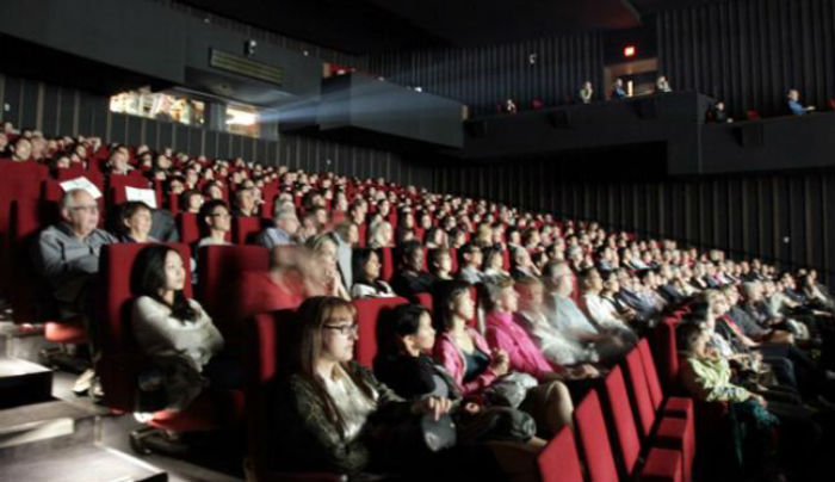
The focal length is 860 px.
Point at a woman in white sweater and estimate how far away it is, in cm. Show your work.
Location: (174, 332)
Opposite edges: (147, 247), (196, 396)
Apparent size = √((196 - 147)² + (396 - 247)²) = 157 px
Physical size ≈ 87.8 cm
Distance = focal length · physical size / apparent size = 860 · 87.8 / 157 = 480.9 cm
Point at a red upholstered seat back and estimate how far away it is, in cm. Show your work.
Location: (623, 419)
Opposite edges: (612, 369), (631, 473)
Apparent size = √((631 - 612)² + (473 - 369)²) = 106 px
Physical size ≈ 57.8 cm
Distance = focal length · physical size / apparent size = 860 · 57.8 / 106 = 468.9 cm
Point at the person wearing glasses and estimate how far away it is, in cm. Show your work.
Location: (341, 401)
Opposite edges: (298, 308), (384, 470)
Apparent size = √((384 - 298)² + (470 - 308)²) = 183 px
Physical size ≈ 91.6 cm
Distance = focal length · physical size / apparent size = 860 · 91.6 / 183 = 430.5 cm
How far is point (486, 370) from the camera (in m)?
5.67
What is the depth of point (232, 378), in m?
4.77
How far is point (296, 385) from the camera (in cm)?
415.3
